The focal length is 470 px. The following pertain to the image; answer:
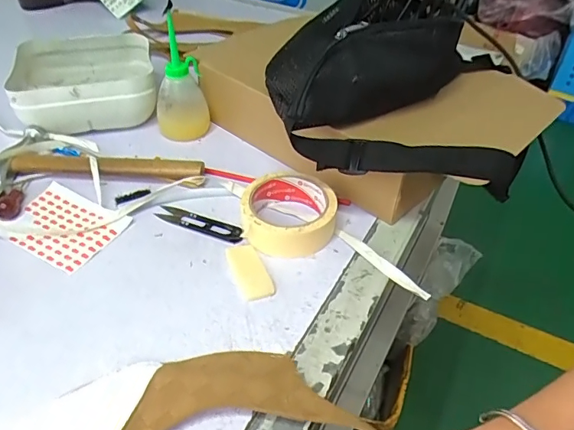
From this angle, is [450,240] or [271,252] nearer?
[271,252]

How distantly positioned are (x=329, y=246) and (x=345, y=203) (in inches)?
2.57

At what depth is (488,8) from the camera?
1.86 meters

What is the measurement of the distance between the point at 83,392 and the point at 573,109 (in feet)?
7.31

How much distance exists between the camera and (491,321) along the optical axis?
4.337ft

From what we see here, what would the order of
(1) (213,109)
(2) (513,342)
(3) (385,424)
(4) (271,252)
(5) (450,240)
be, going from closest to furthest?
(4) (271,252)
(1) (213,109)
(3) (385,424)
(5) (450,240)
(2) (513,342)

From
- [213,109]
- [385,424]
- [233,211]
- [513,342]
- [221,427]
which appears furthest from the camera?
[513,342]

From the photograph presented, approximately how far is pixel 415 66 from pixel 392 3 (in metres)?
0.10

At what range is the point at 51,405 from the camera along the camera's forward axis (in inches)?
13.67

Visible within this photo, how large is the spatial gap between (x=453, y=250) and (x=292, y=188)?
2.251ft

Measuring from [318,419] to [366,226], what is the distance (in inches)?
8.99

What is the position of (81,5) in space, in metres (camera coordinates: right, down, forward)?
(-0.412, -0.419, 0.940)

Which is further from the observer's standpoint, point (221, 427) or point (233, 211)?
point (233, 211)

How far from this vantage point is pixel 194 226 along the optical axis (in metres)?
0.49

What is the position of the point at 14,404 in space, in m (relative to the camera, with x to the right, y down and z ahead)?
(-0.203, 0.141, 0.350)

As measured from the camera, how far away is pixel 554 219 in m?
1.38

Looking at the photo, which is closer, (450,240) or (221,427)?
(221,427)

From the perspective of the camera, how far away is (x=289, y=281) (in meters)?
0.44

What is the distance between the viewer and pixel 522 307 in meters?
1.59

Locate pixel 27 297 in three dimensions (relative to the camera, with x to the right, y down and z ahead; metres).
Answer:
(-0.233, 0.074, 0.420)

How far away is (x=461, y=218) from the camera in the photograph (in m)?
1.35

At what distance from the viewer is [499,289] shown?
5.098ft

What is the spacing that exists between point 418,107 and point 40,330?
0.43m
